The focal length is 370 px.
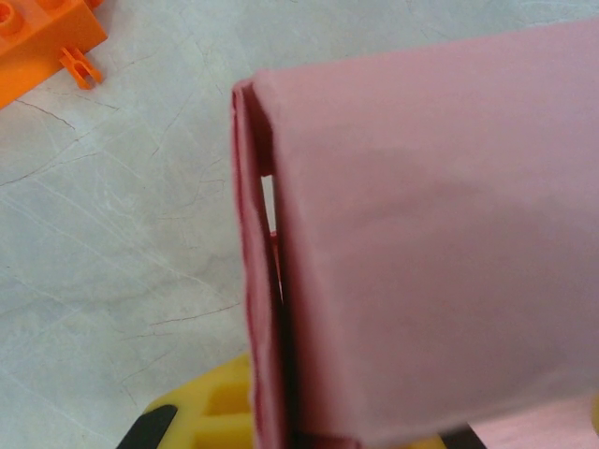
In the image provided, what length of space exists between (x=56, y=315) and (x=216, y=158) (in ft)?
0.255

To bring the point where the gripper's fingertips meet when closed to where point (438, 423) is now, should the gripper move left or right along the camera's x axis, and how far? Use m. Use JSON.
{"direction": "right", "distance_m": 0.022}

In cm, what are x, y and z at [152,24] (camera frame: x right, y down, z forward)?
(-5.6, -7.9, 14.3)

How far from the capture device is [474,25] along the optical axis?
0.153 metres

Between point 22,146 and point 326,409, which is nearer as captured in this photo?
point 326,409

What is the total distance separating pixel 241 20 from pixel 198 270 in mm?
100

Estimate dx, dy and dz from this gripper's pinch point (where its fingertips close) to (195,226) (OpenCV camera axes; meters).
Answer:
(-0.036, -0.035, 0.040)

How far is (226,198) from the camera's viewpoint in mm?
135

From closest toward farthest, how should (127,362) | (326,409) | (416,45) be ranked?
(326,409) < (127,362) < (416,45)

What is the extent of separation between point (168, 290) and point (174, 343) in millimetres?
18

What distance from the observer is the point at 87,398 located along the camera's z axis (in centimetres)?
12.1

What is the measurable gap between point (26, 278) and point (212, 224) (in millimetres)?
66

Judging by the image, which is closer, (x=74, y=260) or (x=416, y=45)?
(x=74, y=260)

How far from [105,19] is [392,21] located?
115 mm

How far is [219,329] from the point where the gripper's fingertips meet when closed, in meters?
0.044

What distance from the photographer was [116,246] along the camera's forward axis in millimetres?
129

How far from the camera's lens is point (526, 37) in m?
0.152

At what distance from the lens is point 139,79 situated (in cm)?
14.0

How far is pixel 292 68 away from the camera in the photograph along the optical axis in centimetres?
14.3

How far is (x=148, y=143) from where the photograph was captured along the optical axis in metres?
0.136

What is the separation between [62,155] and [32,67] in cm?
3.2

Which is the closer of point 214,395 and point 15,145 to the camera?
point 214,395

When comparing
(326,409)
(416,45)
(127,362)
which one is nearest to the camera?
(326,409)

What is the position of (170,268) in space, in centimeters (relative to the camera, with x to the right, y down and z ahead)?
(-4.3, 1.5, 12.9)

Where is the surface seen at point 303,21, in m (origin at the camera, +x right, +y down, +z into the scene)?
(0.004, -0.083, 0.148)

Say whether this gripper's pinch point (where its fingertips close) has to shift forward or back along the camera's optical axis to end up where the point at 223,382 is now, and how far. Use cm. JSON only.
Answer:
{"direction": "back", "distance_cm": 2.2}

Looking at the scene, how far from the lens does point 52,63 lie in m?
0.133
